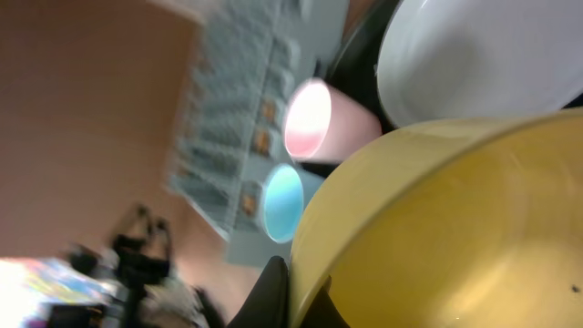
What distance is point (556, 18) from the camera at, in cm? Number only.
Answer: 20.3
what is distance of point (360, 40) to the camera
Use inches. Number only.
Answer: 14.4
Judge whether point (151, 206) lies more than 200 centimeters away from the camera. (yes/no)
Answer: no
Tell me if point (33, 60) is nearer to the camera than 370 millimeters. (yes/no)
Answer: no
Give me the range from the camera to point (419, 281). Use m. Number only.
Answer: 0.133
